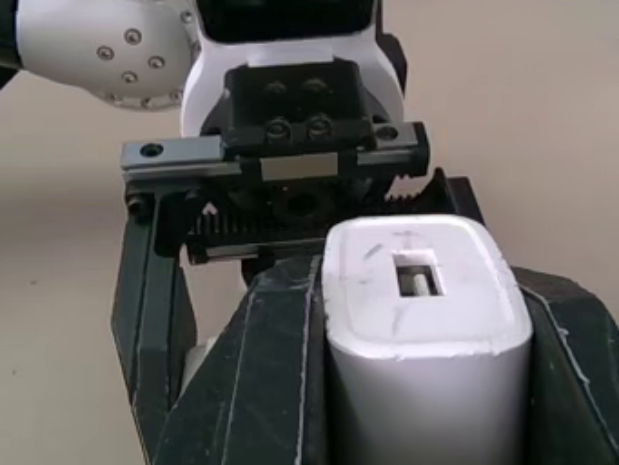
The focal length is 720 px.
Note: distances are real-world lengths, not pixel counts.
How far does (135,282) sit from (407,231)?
96 millimetres

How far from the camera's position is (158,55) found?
250 millimetres

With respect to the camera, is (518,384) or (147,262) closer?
(518,384)

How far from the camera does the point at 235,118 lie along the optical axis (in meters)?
0.168

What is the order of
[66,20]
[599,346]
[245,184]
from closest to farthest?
1. [599,346]
2. [245,184]
3. [66,20]

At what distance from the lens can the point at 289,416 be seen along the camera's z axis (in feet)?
0.202

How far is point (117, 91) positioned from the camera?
262 millimetres

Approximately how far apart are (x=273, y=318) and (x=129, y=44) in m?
0.195

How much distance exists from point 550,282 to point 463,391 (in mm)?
21

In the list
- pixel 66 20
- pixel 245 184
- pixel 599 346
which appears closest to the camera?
pixel 599 346

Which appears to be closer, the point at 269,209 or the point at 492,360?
the point at 492,360

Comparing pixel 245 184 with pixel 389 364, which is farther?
pixel 245 184

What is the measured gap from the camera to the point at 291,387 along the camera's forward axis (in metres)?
0.065

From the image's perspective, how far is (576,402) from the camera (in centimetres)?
6.4

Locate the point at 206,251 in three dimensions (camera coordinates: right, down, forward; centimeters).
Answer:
(-2.7, 0.5, 19.0)

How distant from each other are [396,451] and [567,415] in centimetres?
1.9

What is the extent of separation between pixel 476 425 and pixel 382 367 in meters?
0.012

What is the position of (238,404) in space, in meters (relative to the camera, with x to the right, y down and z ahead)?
(-0.006, 0.015, 0.064)

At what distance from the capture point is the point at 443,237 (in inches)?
3.66

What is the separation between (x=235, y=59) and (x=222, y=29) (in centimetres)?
1.4

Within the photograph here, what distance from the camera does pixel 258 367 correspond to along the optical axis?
6.8 centimetres

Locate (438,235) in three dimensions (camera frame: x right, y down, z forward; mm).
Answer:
(17, 0, 94)

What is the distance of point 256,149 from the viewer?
16.5cm
